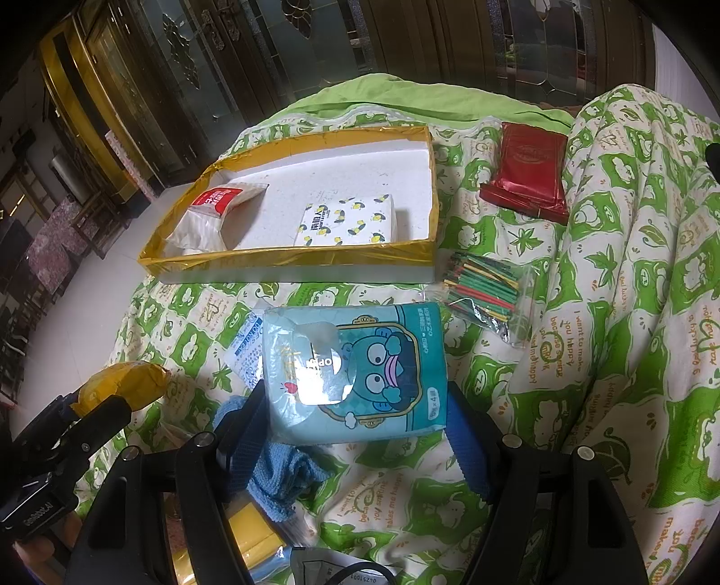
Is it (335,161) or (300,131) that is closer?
(335,161)

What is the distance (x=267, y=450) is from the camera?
12.5 centimetres

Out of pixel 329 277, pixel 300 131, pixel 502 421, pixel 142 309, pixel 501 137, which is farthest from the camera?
pixel 300 131

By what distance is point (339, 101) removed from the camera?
1.085 feet

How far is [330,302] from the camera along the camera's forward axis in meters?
0.195

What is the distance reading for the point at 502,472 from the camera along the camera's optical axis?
0.199ft

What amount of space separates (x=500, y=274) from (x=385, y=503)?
0.149 m

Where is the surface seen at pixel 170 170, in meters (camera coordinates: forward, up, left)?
(1.782, 1.217, 1.617)

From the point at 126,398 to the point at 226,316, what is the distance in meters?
0.108

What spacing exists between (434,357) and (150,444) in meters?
0.232

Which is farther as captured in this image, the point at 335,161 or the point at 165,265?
the point at 335,161

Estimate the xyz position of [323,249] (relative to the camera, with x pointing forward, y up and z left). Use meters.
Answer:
(0.164, 0.037, 0.020)

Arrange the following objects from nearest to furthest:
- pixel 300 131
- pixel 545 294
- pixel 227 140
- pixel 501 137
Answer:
pixel 545 294 → pixel 501 137 → pixel 300 131 → pixel 227 140

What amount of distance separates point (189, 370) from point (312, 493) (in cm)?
14.1

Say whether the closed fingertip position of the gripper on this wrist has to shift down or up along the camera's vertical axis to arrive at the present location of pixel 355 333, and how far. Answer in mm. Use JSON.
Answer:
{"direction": "up", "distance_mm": 28}

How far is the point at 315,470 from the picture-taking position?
0.129 meters

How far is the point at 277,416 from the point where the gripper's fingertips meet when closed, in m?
0.044

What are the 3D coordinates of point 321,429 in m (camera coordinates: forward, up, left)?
(0.097, -0.045, 0.013)

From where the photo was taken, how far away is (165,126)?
4.323 ft

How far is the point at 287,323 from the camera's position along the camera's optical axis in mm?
106

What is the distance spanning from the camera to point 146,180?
178.9 cm

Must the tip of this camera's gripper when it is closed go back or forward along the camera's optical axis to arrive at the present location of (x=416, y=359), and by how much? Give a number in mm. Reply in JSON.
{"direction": "back", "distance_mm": 24}

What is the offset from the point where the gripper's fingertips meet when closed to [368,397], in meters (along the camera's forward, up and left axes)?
(-0.029, 0.004, -0.004)

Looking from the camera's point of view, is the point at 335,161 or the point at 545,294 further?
the point at 335,161

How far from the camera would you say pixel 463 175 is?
23.4 centimetres

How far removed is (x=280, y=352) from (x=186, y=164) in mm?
2313

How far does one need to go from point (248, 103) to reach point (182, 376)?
1.445 m
